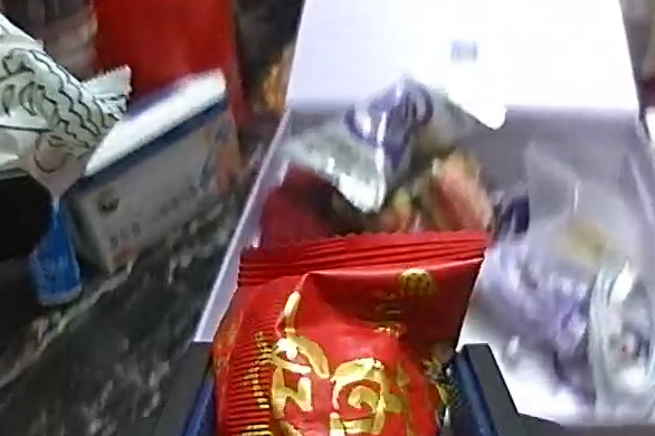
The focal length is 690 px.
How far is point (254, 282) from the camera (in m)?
0.117
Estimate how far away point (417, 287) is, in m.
0.110
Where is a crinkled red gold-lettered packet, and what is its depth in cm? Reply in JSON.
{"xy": [339, 423], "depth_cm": 9.4}
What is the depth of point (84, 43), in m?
0.399
